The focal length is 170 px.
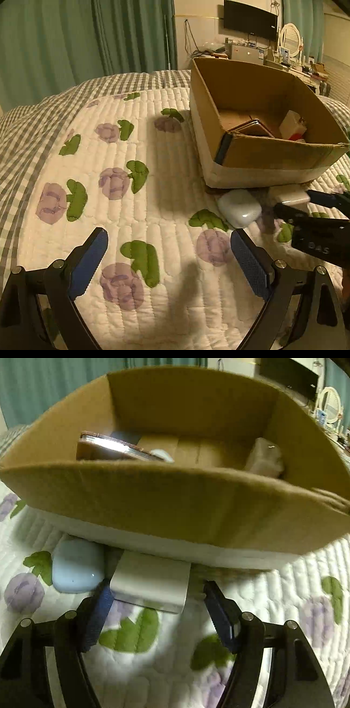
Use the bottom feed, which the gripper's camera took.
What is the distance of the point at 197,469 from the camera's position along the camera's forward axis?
0.043 meters

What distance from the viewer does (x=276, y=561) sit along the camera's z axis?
9.2cm

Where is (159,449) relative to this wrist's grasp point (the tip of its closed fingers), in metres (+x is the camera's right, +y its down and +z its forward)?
(-0.007, -0.149, 0.067)

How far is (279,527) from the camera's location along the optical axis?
0.186 ft

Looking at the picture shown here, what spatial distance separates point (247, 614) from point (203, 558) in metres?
0.044

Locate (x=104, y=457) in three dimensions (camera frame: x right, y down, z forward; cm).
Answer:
(-4.6, -5.2, 9.7)

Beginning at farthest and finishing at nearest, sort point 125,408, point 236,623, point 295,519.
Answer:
point 125,408 > point 236,623 > point 295,519

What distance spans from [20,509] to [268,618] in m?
0.288

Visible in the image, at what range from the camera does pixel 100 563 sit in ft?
0.402

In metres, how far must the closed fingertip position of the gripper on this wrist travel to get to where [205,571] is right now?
0.038

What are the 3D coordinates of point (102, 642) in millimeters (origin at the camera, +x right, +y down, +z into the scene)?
(-51, 80, 95)

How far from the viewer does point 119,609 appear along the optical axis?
4.33 inches

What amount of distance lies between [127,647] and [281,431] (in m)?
0.249

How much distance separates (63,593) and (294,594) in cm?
19.8

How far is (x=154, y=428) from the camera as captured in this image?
208mm

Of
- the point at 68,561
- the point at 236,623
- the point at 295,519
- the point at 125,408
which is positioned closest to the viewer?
the point at 295,519

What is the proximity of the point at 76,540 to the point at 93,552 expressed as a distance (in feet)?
0.078

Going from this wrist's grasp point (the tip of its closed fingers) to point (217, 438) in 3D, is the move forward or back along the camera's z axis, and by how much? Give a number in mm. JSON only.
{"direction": "forward", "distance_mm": 78}

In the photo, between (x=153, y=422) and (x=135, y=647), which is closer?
(x=135, y=647)

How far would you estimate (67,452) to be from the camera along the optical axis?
0.122 m

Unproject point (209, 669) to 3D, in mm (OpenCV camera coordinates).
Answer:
(28, 98, 89)

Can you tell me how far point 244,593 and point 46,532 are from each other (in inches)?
7.91

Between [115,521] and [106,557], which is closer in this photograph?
[115,521]

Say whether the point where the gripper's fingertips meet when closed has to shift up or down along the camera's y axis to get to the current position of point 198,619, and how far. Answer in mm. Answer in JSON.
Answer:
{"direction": "down", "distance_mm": 23}

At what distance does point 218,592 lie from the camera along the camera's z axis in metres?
0.100

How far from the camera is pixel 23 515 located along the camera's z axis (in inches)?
5.39

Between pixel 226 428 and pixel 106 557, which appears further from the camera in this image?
pixel 226 428
